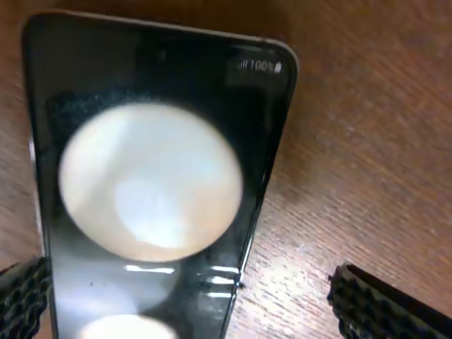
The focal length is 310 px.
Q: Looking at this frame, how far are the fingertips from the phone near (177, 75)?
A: That's about 6.0 cm.
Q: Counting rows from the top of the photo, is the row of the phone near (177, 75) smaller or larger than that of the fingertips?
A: The row number is smaller for the phone near (177, 75).
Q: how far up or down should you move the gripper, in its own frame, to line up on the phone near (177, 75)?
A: The gripper should go 5.9 cm up.
